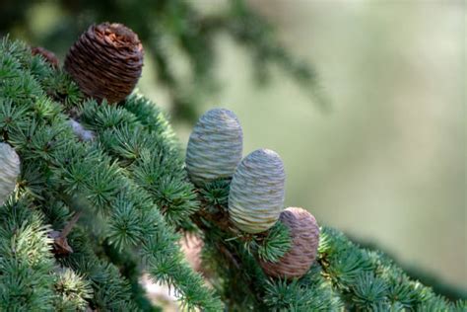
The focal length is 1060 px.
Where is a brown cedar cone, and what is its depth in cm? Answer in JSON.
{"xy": [106, 61], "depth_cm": 92.9}
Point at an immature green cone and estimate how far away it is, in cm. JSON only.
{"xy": [257, 192], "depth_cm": 85.7}
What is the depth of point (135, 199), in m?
0.819
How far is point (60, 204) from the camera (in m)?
0.903
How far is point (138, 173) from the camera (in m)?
0.851
